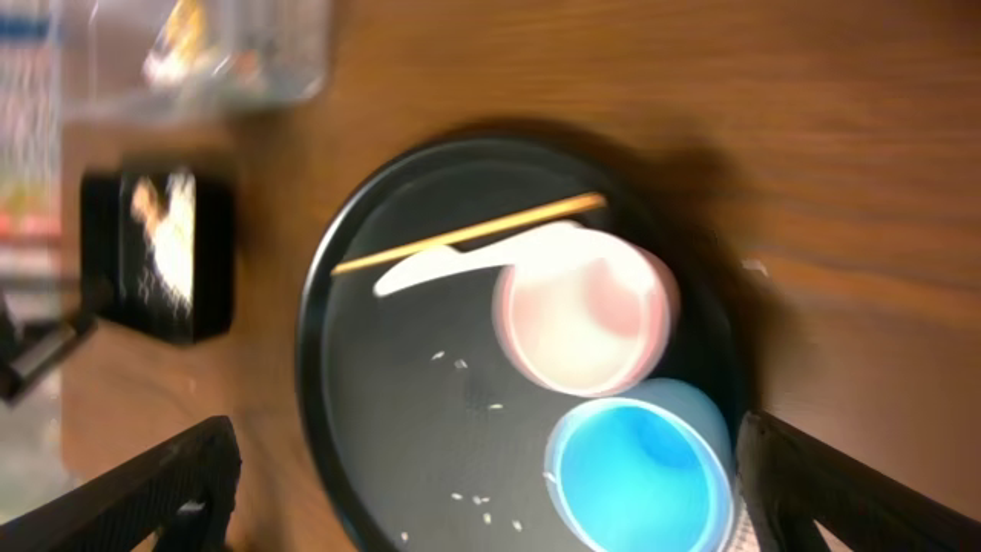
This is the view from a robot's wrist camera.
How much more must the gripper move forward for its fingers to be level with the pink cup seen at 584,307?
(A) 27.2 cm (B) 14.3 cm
B
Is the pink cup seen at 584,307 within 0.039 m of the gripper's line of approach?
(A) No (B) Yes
A
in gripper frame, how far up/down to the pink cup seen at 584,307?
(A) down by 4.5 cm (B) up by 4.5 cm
A
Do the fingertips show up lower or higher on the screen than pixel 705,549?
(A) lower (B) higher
B
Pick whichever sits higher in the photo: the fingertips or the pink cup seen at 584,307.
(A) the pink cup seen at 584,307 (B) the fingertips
A
